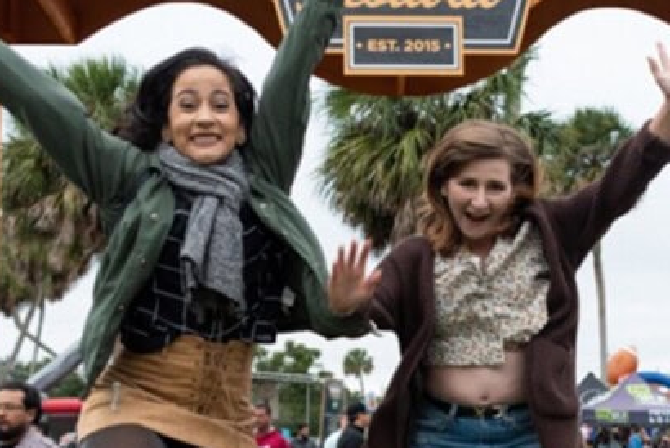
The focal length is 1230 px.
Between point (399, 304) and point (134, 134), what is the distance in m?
1.01

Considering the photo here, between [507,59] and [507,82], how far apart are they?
9530 mm

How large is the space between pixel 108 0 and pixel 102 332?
219cm

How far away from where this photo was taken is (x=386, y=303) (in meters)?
4.05

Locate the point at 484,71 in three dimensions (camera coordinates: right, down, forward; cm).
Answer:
(59, -60, 490)

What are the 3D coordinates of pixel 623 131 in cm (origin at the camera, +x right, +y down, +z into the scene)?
(893, -287, 3780)

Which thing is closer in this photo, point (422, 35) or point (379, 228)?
point (422, 35)

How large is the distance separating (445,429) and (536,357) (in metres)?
0.40

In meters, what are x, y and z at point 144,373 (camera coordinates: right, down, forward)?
(-0.56, 0.44, 3.66)

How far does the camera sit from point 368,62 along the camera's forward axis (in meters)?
4.77

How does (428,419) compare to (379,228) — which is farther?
(379,228)

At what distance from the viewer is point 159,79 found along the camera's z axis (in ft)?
13.0

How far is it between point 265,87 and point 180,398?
3.19 ft

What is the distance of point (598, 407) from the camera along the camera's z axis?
28028 mm

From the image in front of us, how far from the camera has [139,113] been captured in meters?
3.99

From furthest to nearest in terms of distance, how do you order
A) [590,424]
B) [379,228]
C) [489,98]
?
1. [590,424]
2. [379,228]
3. [489,98]

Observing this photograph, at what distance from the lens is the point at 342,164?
16421 millimetres

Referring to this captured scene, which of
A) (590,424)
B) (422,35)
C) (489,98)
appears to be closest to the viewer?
(422,35)

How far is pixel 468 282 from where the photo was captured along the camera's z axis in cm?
408

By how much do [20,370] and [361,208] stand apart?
4096 cm

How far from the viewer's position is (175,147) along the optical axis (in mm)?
3846

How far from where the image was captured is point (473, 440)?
13.1ft

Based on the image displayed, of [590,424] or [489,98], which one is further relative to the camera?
[590,424]
